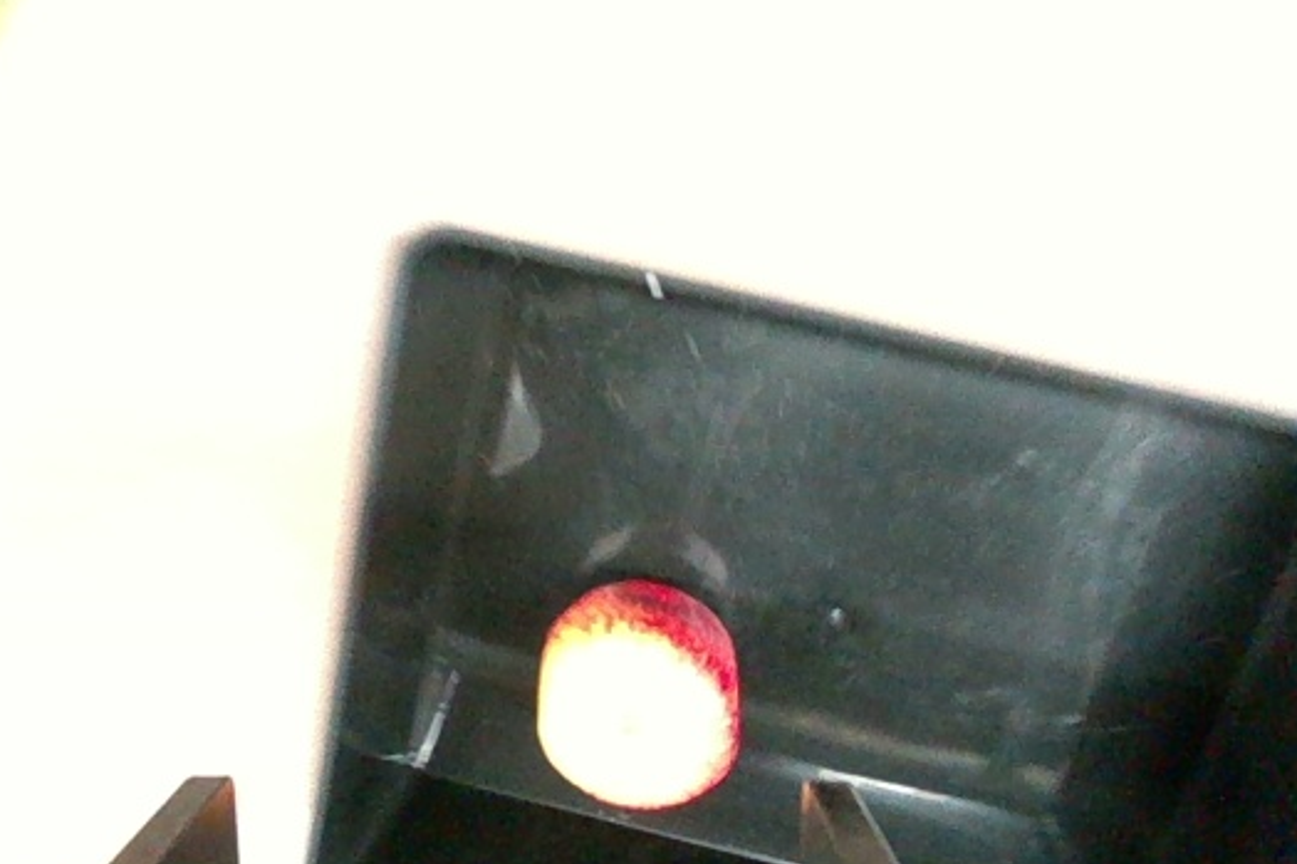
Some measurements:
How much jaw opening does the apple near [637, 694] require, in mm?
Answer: Approx. 68 millimetres.
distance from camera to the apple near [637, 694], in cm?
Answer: Approx. 30.7 centimetres.
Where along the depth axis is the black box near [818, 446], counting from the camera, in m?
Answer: Approx. 0.344 metres.
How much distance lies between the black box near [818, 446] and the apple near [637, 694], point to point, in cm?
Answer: Approx. 11.1 centimetres.
